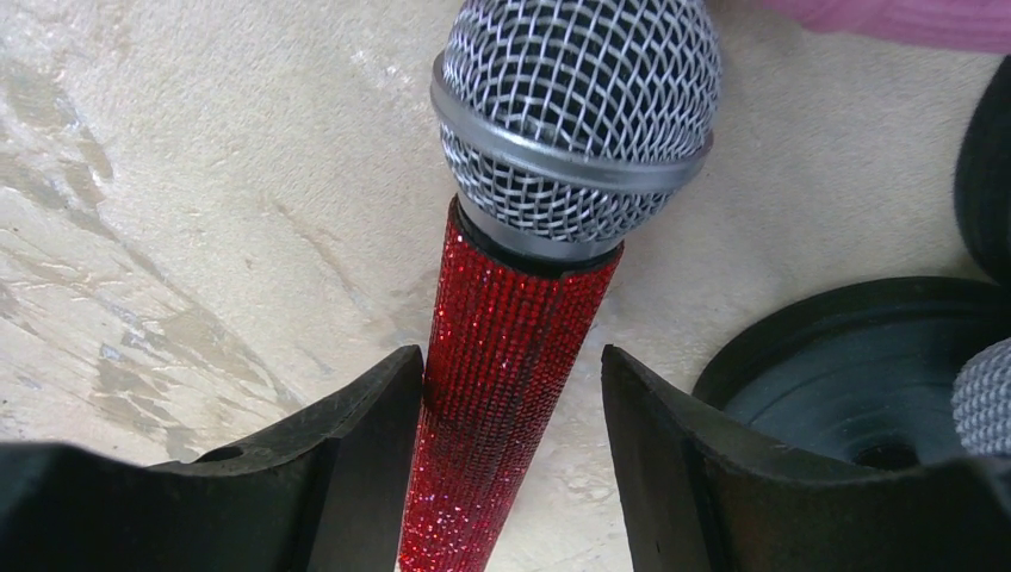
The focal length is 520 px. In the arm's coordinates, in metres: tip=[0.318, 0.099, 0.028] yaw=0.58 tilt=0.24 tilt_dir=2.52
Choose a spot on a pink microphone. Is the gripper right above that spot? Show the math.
Pink microphone: at (956, 24)
Spot straight below the gripper: (508, 384)
Offset right in the image: about 0.089 m
Offset up in the image: about 0.091 m
Image right, in the arm's axes = (cos(yaw), sin(yaw)) = (cos(0.58), sin(0.58)) = (0.836, 0.548)
Image up, in the arm's axes = (-sin(yaw), cos(yaw)) = (-0.548, 0.836)
Move = offset right * image right + offset up * image up = 0.089 * (0.836, 0.548) + 0.091 * (-0.548, 0.836) = (0.025, 0.125) m
Goal = tip + move = (0.318, 0.099) + (0.025, 0.125) = (0.343, 0.224) m
Distance to move = sqrt(0.025^2 + 0.125^2) = 0.127 m
Lined up (within 0.02 m)? 0.127 >= 0.02, so no
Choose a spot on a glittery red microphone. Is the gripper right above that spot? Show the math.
Glittery red microphone: at (577, 80)
Spot straight below the gripper: (508, 384)
Offset right in the image: about 0.013 m
Offset up in the image: about 0.087 m
Image right, in the arm's axes = (cos(yaw), sin(yaw)) = (cos(0.58), sin(0.58)) = (0.836, 0.548)
Image up, in the arm's axes = (-sin(yaw), cos(yaw)) = (-0.548, 0.836)
Move = offset right * image right + offset up * image up = 0.013 * (0.836, 0.548) + 0.087 * (-0.548, 0.836) = (-0.037, 0.080) m
Goal = tip + move = (0.318, 0.099) + (-0.037, 0.080) = (0.281, 0.179) m
Distance to move = sqrt((-0.037)^2 + 0.080^2) = 0.088 m
Lined up (within 0.02 m)? 0.088 >= 0.02, so no
